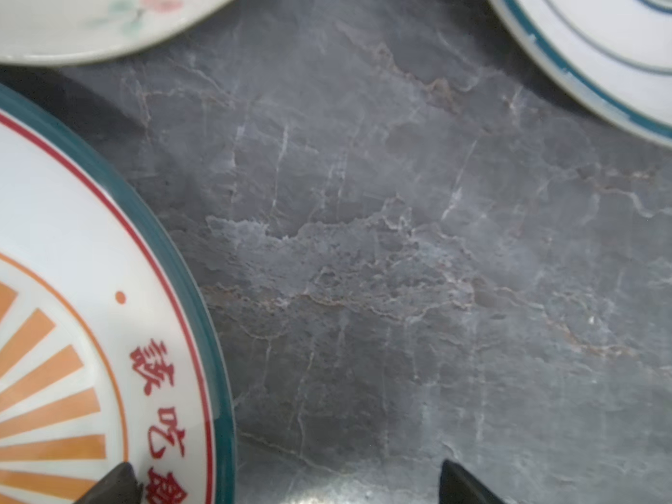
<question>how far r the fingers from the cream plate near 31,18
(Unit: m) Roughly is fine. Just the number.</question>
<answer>0.14</answer>
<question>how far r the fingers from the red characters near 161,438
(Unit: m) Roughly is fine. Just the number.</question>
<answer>0.04</answer>
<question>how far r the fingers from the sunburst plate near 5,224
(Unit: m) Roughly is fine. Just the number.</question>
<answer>0.11</answer>
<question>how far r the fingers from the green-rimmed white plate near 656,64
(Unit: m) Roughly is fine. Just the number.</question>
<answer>0.18</answer>
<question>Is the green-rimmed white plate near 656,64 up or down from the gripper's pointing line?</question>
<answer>up</answer>
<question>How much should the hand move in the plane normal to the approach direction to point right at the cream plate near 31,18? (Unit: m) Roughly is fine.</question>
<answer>left 0.07 / up 0.11</answer>
